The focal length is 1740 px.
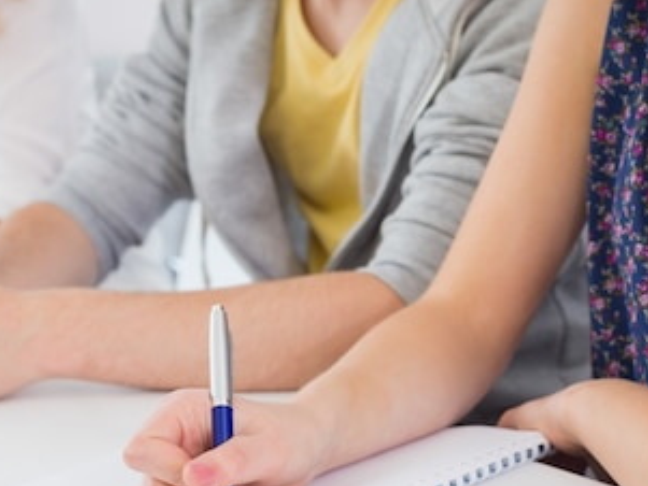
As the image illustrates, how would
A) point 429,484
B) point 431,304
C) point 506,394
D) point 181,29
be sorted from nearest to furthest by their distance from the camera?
1. point 429,484
2. point 431,304
3. point 506,394
4. point 181,29

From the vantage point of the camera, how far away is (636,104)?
1290 mm

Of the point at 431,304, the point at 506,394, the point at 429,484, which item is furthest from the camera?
the point at 506,394

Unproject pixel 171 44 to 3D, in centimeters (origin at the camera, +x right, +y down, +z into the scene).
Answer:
(-17, -22, 190)

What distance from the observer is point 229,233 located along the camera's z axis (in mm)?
1820

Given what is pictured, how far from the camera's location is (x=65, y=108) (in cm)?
210

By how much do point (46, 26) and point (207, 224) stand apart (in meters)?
0.33

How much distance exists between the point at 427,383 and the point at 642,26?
0.32m

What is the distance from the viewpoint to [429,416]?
3.98ft

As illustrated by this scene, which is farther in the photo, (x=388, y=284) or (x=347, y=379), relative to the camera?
(x=388, y=284)

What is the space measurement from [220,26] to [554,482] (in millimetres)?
843

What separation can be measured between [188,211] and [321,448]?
4.53 ft

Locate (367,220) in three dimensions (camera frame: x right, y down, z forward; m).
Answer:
(0.04, -0.02, 1.65)

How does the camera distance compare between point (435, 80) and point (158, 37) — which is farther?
point (158, 37)

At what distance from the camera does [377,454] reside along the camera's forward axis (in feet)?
3.84

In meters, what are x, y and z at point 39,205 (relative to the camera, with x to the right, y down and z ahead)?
(-0.30, -0.04, 1.82)

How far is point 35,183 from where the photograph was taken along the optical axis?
202 cm

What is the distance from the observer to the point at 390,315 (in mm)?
1391

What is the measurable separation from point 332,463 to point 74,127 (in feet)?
3.55

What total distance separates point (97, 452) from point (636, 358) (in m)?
0.42

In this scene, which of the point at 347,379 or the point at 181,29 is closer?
the point at 347,379

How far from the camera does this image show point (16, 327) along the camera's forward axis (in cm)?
137

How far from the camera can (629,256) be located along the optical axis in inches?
51.2
